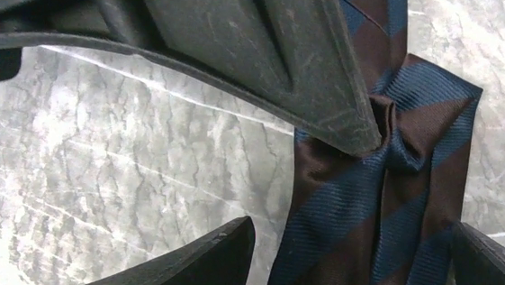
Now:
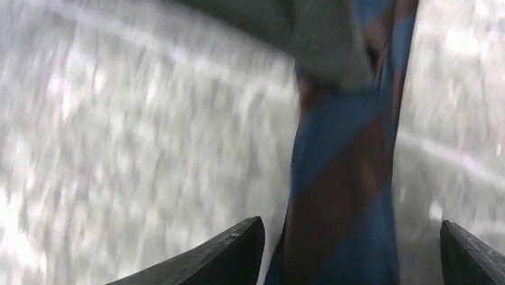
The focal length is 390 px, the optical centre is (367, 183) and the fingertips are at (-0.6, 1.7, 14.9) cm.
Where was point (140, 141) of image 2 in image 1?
[122, 168]
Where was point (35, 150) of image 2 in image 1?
[23, 183]
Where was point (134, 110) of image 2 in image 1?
[115, 140]
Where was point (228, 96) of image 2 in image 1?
[202, 121]
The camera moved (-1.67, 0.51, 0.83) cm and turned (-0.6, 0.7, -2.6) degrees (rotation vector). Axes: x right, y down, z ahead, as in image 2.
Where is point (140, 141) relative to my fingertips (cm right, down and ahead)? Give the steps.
In image 1: (122, 168)
Lens distortion: small
With the camera's turn undone = (122, 168) rotated by (0.6, -0.7, 2.6) degrees = (116, 152)
Disparity in x = 116 - 140 = -24 px
Pixels from centre = 116 - 367 = -251 px
Depth = (focal length * move right - pixels from centre * move ahead) / disparity = (390 * (-1.67) - (-251) * 0.83) / (-24) = (-651.3 - (-208.33)) / (-24) = -442.97 / (-24) = 18.5 cm
Right of the camera = (x - centre x) * depth / focal length = (140 - 367) * 18.5 / 390 = -10.8 cm
Down from the camera = (y - centre y) * depth / focal length = (141 - 183) * 18.5 / 390 = -2.0 cm
From the fingertips = (right, down, depth) - fingertips = (-10.8, -2.0, 18.5) - (-0.6, 1.7, 14.9) = (-10.2, -3.7, 3.6) cm
Between the fingers? no
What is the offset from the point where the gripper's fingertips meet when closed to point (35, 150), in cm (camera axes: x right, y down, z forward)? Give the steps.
In image 1: (23, 183)
Lens distortion: small
With the camera's turn undone = (23, 183) rotated by (0.6, -0.7, 2.6) degrees = (15, 163)
Disparity in x = 15 - 35 = -20 px
Pixels from centre = 15 - 367 = -352 px
Depth = (focal length * move right - pixels from centre * move ahead) / disparity = (390 * (-1.67) - (-352) * 0.83) / (-20) = (-651.3 - (-292.16)) / (-20) = -359.14 / (-20) = 18.0 cm
Right of the camera ~ -15.6 cm
Down from the camera ~ -1.6 cm
From the fingertips = (right, down, depth) - fingertips = (-15.6, -1.6, 18.0) - (-0.6, 1.7, 14.9) = (-15.0, -3.3, 3.1) cm
Between the fingers? no
